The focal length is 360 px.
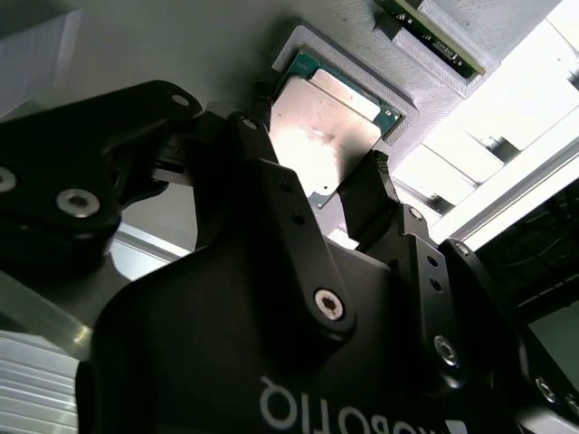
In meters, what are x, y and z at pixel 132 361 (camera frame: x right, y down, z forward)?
(-0.023, 0.022, 0.054)

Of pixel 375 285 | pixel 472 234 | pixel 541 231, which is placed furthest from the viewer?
pixel 541 231

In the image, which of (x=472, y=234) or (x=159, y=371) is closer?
(x=159, y=371)

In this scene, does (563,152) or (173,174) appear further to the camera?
(563,152)

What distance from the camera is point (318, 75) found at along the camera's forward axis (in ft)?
0.428

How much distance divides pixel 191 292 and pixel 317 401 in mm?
30

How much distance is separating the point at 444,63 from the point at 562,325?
1.218m

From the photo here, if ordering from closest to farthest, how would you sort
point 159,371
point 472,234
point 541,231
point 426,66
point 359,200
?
point 159,371 < point 426,66 < point 359,200 < point 472,234 < point 541,231

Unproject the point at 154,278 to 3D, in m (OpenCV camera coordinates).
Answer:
(-0.025, 0.012, 0.066)

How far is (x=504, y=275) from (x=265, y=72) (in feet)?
5.058

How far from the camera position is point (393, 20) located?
117mm

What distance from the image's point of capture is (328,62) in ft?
0.427

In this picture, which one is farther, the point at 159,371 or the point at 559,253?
the point at 559,253

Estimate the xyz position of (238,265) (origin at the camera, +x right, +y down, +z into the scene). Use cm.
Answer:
(-1.1, 1.1, 7.7)

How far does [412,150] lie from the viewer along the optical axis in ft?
0.542

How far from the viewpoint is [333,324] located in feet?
0.215

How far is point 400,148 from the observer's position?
0.163 m

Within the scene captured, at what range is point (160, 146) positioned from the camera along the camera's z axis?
106 mm

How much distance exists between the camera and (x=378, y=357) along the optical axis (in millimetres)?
75

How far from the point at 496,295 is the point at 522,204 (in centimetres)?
10.4

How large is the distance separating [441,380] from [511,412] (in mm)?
30

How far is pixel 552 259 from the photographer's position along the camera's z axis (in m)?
1.330

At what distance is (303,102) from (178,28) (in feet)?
0.177
